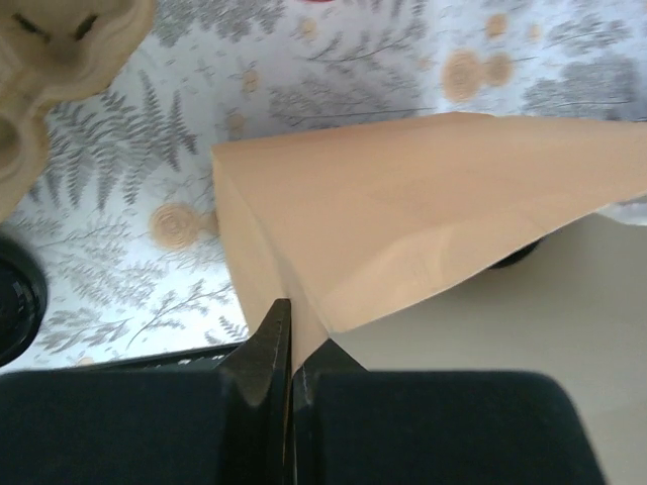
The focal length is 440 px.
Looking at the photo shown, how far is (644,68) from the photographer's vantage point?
48.3 centimetres

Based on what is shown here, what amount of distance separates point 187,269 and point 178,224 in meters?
0.040

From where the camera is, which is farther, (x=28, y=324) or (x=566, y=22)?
(x=566, y=22)

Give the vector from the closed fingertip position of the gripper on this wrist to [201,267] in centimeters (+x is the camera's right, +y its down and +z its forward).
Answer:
(-9.4, 0.1, 21.9)

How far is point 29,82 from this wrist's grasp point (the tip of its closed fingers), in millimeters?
210

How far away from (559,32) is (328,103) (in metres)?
0.249

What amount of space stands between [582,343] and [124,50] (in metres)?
0.310

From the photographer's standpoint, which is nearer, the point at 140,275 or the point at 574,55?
the point at 140,275

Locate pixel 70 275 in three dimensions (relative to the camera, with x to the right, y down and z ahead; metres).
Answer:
(-0.201, 0.026, 0.332)

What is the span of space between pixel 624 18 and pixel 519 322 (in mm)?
385

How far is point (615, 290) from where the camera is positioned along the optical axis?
0.250 m

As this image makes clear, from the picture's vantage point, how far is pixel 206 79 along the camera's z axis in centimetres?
33.0

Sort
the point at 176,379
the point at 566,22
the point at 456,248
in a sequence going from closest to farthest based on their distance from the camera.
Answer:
the point at 176,379 < the point at 456,248 < the point at 566,22

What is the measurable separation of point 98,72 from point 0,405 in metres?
0.265

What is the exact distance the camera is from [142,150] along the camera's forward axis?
32.7 centimetres

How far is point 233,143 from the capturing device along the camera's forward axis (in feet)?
1.119

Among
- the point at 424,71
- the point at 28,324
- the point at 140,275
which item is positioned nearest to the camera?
the point at 28,324

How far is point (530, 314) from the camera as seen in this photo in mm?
266

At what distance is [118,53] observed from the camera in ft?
0.808

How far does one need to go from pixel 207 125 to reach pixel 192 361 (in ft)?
0.682

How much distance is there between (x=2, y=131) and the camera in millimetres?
261

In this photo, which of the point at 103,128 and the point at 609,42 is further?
the point at 609,42

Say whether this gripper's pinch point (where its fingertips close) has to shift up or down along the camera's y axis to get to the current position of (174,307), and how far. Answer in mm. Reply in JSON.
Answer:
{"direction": "down", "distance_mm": 36}

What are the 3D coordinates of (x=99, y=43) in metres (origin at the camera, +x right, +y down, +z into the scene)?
(-0.129, -0.114, 0.243)

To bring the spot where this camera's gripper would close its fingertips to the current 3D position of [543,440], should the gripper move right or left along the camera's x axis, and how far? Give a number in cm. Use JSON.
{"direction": "right", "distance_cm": 2.6}

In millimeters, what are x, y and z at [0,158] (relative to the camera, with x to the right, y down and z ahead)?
(-198, -52, 255)

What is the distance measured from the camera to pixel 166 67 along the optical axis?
31.8 cm
